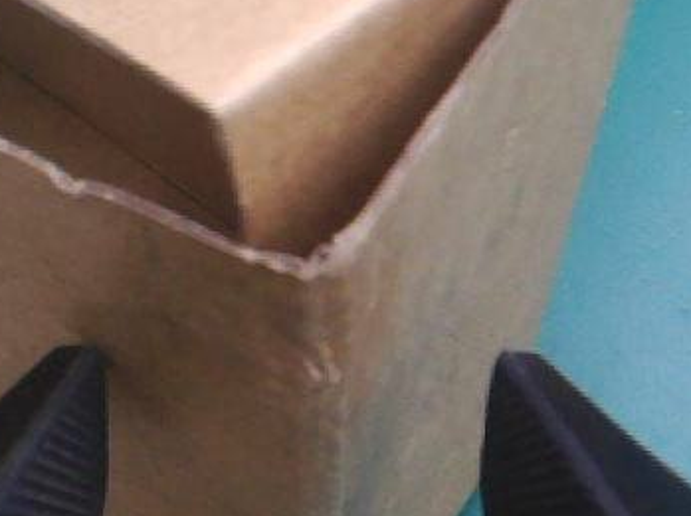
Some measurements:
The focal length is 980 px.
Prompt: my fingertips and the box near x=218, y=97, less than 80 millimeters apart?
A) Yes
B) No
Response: A) Yes

